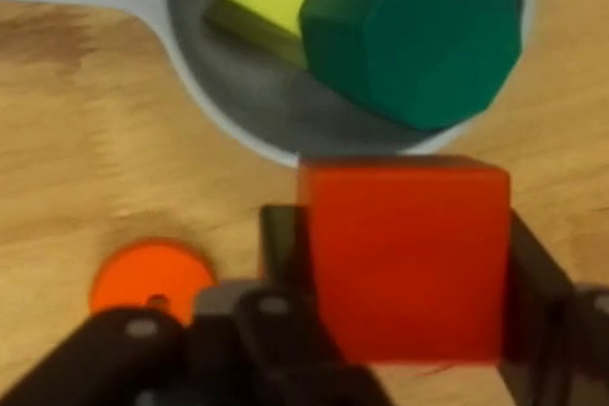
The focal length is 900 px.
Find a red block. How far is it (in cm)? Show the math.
Position in the image: (407, 214)
Opposite edges: (404, 159), (404, 361)
Span in the image = 361 - 159 = 202 px
True span ≈ 3.4 cm
Depth = focal length * true span / span in the image = 900 * 3.4 / 202 = 15.1 cm
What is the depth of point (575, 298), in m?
0.131
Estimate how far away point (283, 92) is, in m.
0.247
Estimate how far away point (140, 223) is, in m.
0.262
